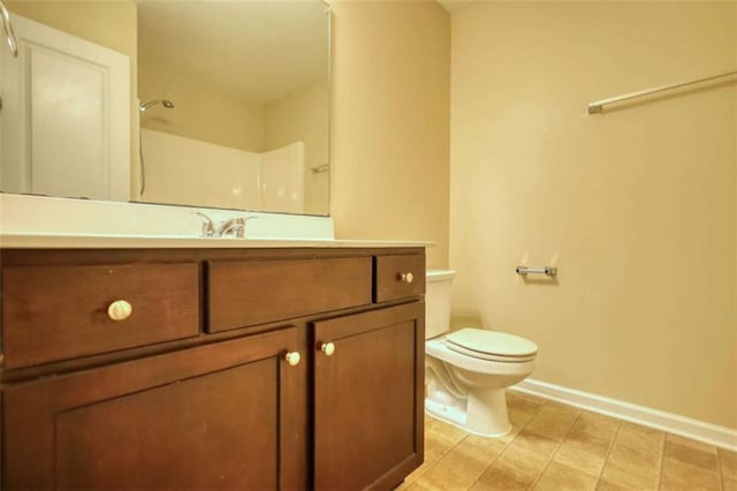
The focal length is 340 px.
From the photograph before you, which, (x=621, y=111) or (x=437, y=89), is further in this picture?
(x=437, y=89)

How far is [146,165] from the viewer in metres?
1.10

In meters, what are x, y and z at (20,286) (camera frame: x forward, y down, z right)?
(0.49, 0.06, -0.49)

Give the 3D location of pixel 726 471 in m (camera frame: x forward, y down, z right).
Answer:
(1.31, 0.86, 1.36)

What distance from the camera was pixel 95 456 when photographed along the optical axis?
0.55 meters

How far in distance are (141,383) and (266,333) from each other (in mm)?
241

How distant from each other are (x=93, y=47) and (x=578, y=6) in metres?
2.18

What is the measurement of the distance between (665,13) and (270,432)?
2325 millimetres

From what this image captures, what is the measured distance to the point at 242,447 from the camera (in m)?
0.71

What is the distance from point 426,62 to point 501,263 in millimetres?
1307

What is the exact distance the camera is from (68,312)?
0.52 metres

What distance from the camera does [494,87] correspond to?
2.12m

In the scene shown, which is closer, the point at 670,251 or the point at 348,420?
the point at 348,420

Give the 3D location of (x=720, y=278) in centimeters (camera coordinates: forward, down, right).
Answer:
(148, 14, 152)

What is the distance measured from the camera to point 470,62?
223 centimetres

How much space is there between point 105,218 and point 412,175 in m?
1.48

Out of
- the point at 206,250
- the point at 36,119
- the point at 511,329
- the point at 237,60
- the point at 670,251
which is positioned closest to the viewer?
the point at 206,250

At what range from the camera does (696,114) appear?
4.99 feet

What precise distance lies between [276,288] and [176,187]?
628mm

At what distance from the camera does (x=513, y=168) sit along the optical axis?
2.04m

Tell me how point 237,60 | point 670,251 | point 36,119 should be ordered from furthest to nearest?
point 670,251, point 237,60, point 36,119

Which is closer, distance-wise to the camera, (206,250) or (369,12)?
(206,250)

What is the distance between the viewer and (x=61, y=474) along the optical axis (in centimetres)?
52
